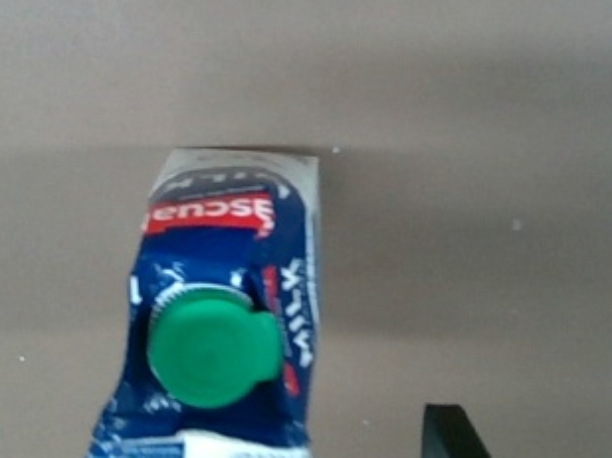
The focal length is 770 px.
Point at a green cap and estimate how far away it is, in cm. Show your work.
Pixel: (212, 343)
Edges: (149, 347), (282, 347)
Size in pixels = 282 - 149 = 133 px
Physical size ~ 3.6 cm
Distance from the camera = focal length * physical size / size in pixels = 770 * 3.6 / 133 = 20.8 cm
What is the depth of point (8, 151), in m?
0.402
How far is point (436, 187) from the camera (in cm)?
39.4
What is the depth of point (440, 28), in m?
0.378
